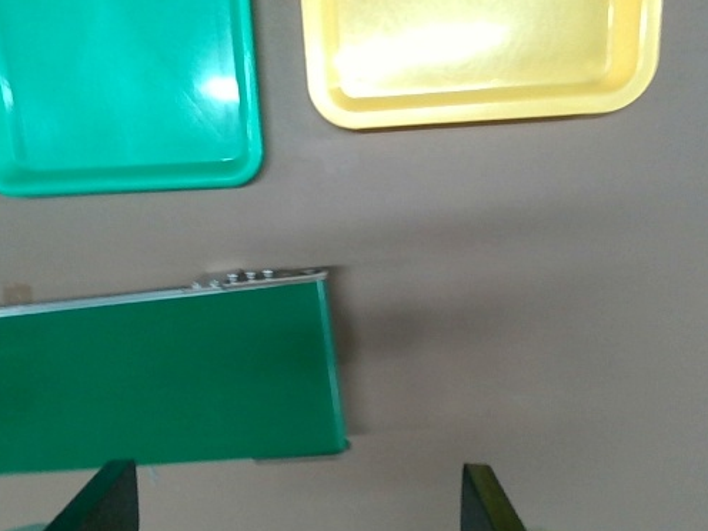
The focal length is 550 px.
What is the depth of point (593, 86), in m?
0.437
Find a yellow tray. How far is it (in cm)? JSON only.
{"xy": [434, 27], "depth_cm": 44.3}
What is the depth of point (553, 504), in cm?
54.0
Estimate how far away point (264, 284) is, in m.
0.436
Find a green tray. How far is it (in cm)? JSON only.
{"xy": [104, 42], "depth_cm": 46.7}
